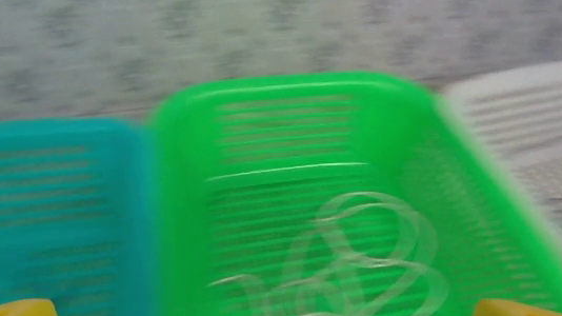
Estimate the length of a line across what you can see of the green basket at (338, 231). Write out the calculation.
Physical size ≈ 25.6 cm
Opposite edges: (163, 255), (547, 241)
Apparent size = √((547 - 163)² + (255 - 241)²) = 384 px
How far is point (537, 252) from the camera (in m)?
0.28
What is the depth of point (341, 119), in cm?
40.8
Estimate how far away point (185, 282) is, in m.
0.29
